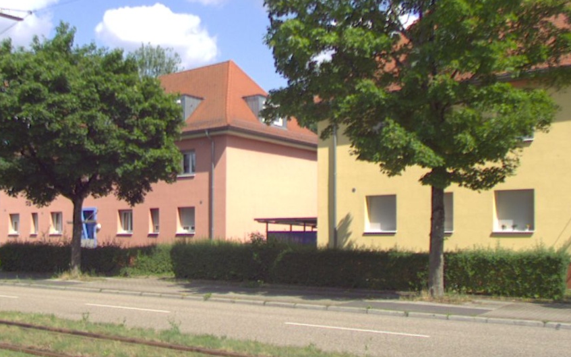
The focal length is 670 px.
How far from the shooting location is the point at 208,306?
17867 millimetres

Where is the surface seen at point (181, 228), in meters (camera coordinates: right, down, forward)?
(-5.42, 2.47, 34.30)

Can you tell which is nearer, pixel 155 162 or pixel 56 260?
pixel 155 162

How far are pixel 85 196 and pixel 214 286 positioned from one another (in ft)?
23.1

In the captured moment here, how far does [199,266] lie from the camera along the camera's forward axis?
24984mm

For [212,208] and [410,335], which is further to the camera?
[212,208]

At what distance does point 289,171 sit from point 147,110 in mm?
13584

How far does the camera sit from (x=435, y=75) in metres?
19.2

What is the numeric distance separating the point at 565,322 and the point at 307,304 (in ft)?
19.7

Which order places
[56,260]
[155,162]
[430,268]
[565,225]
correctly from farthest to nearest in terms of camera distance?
[56,260]
[155,162]
[565,225]
[430,268]

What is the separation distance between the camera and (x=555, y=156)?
22737 mm

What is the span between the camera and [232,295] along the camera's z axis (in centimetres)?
2045

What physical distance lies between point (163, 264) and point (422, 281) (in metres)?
11.8

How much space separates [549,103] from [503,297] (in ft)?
16.9

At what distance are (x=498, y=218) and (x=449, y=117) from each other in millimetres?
4705

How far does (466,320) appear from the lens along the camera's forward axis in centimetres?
1547

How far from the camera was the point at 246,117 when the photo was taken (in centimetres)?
3547

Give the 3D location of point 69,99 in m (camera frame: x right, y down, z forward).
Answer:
(-7.79, -2.80, 23.55)

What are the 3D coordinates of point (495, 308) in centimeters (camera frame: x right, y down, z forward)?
(502, 309, 1733)

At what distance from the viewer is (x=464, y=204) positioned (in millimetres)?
23997

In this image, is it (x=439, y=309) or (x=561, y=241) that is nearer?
(x=439, y=309)

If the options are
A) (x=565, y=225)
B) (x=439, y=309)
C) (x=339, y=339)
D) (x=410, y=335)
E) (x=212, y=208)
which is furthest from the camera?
(x=212, y=208)

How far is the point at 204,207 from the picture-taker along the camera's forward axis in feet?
109
